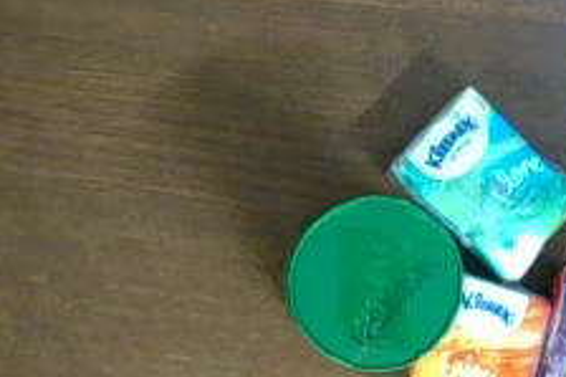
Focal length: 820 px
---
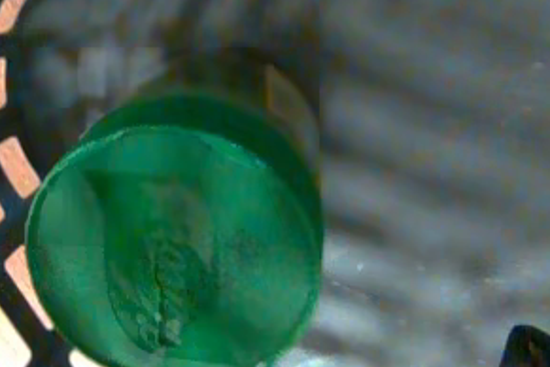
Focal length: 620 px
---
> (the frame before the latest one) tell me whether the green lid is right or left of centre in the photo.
Right.
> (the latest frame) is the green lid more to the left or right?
Left.
